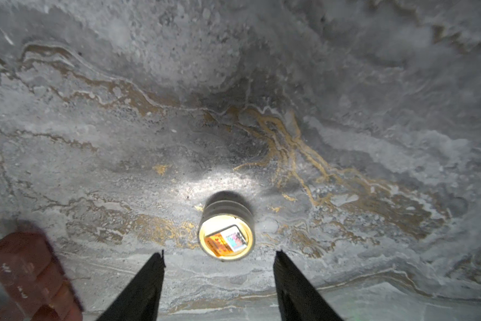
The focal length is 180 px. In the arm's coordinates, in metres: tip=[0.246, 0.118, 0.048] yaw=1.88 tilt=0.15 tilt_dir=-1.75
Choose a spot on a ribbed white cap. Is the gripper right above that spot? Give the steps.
Ribbed white cap: pixel (226, 236)
Spot straight below the gripper: (223, 224)
Error right in the picture ~ 0.002 m
Error up in the picture ~ -0.009 m
Picture right, in the arm's axes = (cos(yaw), sin(yaw)) = (cos(1.88), sin(1.88)) = (-0.304, 0.953)
Picture up, in the arm's axes = (-sin(yaw), cos(yaw)) = (-0.953, -0.304)
Move = error right * picture right + error up * picture up = 0.002 * (-0.304, 0.953) + (-0.009) * (-0.953, -0.304) = (0.008, 0.005) m
Target = tip + move = (0.246, 0.118) + (0.008, 0.005) = (0.254, 0.123) m
Length of the move = sqrt(0.008**2 + 0.005**2) = 0.009 m
Lined up (within 0.02 m)? 0.009 < 0.02, so yes
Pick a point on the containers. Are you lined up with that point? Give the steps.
Containers: pixel (28, 277)
Spot straight below the gripper: (223, 224)
Error right in the picture ~ -0.158 m
Error up in the picture ~ -0.061 m
Picture right, in the arm's axes = (cos(yaw), sin(yaw)) = (cos(1.88), sin(1.88)) = (-0.304, 0.953)
Picture up, in the arm's axes = (-sin(yaw), cos(yaw)) = (-0.953, -0.304)
Move = error right * picture right + error up * picture up = -0.158 * (-0.304, 0.953) + (-0.061) * (-0.953, -0.304) = (0.106, -0.132) m
Target = tip + move = (0.246, 0.118) + (0.106, -0.132) = (0.352, -0.014) m
Length of the move = sqrt(0.106**2 + (-0.132)**2) = 0.169 m
Lined up (within 0.02 m)? 0.169 >= 0.02, so no
